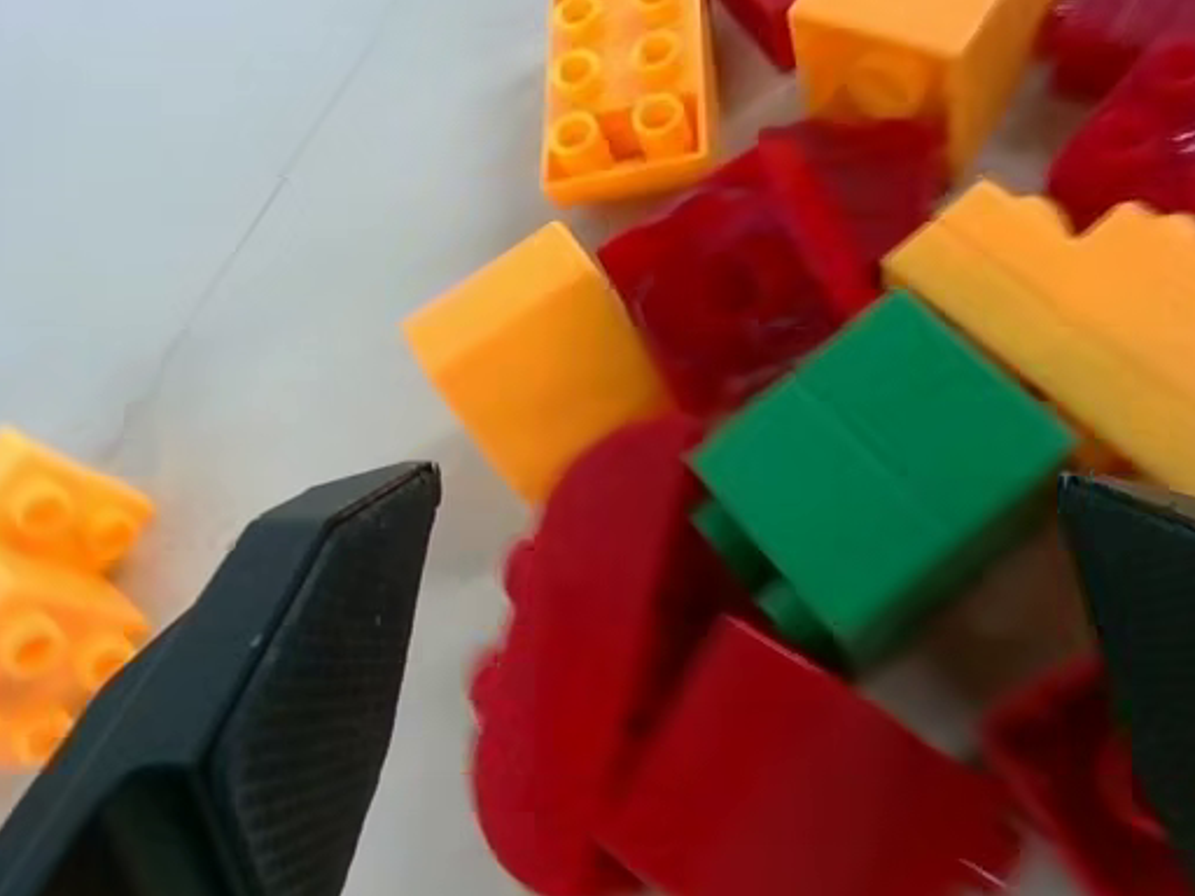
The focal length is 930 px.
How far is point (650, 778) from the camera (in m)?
0.10
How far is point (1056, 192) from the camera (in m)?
0.14
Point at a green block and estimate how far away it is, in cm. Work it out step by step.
Pixel: (885, 467)
Edge pixels: (776, 573), (989, 360)
Size in pixels = sqrt((989 - 776)**2 + (573 - 360)**2) = 301 px
Actual size ~ 3.6 cm
Depth = focal length * actual size / size in pixels = 930 * 3.6 / 301 = 11.1 cm
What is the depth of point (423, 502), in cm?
9.8
